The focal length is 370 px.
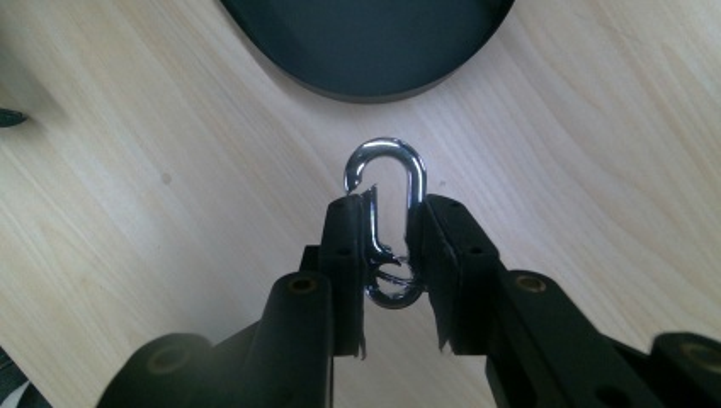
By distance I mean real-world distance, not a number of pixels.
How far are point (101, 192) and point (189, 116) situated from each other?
0.072 metres

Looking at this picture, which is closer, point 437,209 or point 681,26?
point 437,209

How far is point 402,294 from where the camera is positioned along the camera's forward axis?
11.5cm

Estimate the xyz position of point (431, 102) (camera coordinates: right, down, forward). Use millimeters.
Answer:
(40, -57, 210)

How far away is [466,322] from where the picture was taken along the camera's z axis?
78 mm

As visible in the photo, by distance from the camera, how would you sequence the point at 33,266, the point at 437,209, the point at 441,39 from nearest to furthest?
the point at 437,209 → the point at 441,39 → the point at 33,266

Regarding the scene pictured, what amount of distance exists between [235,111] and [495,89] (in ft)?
0.489

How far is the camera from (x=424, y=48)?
0.672 feet

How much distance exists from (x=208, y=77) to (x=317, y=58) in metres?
0.063

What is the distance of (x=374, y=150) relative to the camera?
4.33 inches

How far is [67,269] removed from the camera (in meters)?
0.224

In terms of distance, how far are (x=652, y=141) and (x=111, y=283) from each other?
13.07 inches

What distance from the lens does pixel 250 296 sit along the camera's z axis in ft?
0.735

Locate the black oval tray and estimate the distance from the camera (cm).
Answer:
(374, 46), 20.6 cm

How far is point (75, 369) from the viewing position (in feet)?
0.753

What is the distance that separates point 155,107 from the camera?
0.698ft

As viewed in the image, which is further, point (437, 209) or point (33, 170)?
point (33, 170)

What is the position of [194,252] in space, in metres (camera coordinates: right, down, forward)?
(-0.099, 0.029, 0.222)
